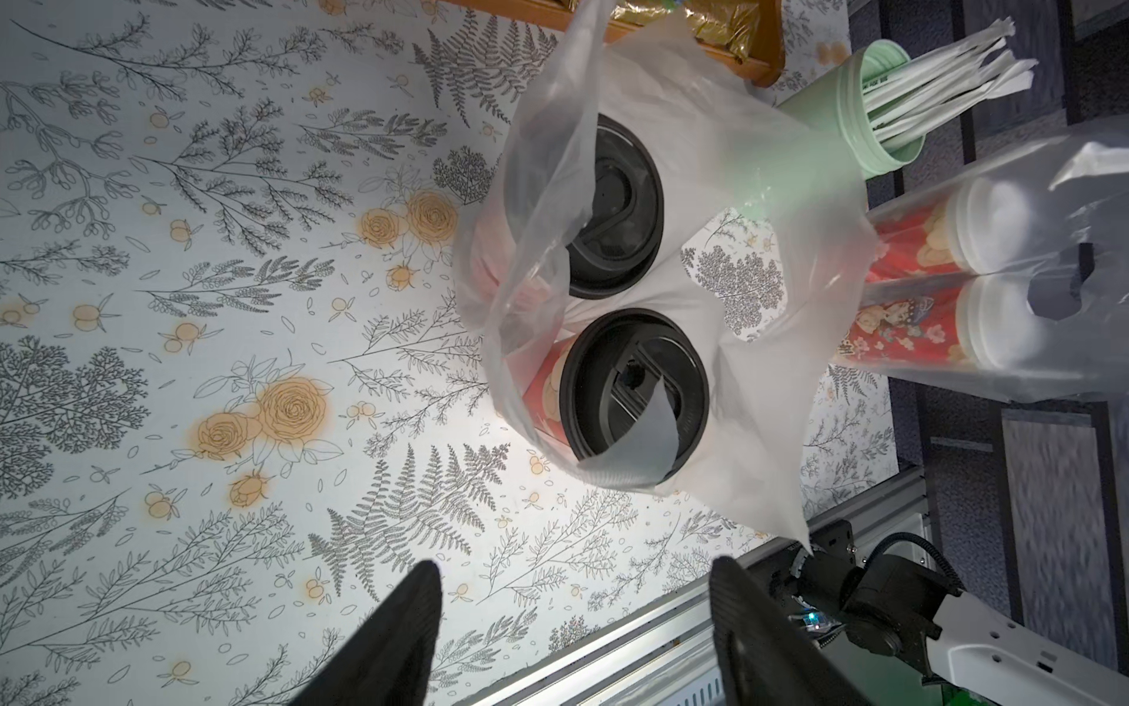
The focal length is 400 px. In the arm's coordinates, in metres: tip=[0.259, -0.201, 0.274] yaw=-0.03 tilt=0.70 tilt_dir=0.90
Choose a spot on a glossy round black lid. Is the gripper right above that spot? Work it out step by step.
Glossy round black lid: pixel (613, 251)
Spot straight below the gripper: (428, 439)
Gap right in the image ≈ 0.061 m
Gap up in the image ≈ 0.102 m
Image right, in the arm's axes = (cos(yaw), sin(yaw)) = (cos(-0.03), sin(-0.03)) = (1.000, -0.030)
Image up, in the arm's axes = (-sin(yaw), cos(yaw)) = (0.030, 1.000)
Move = gap right × image right + gap up × image up = 0.061 × (1.000, -0.030) + 0.102 × (0.030, 1.000) = (0.064, 0.100) m
New position = tip + move = (0.259, -0.201) + (0.064, 0.100) = (0.323, -0.101) m
Length of the move = √(0.064² + 0.100²) = 0.119 m
Lined up (within 0.02 m)? 0.119 ≥ 0.02, so no
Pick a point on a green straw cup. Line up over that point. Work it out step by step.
Green straw cup: pixel (825, 106)
Spot straight below the gripper: (428, 439)
Gap right in the image ≈ 0.317 m
Gap up in the image ≈ 0.276 m
Image right, in the arm's axes = (cos(yaw), sin(yaw)) = (cos(-0.03), sin(-0.03)) = (1.000, -0.030)
Image up, in the arm's axes = (-sin(yaw), cos(yaw)) = (0.030, 1.000)
Move = gap right × image right + gap up × image up = 0.317 × (1.000, -0.030) + 0.276 × (0.030, 1.000) = (0.325, 0.266) m
New position = tip + move = (0.259, -0.201) + (0.325, 0.266) = (0.584, 0.065) m
Length of the move = √(0.325² + 0.266²) = 0.420 m
Lined up to begin with (within 0.02 m)? 0.420 ≥ 0.02, so no
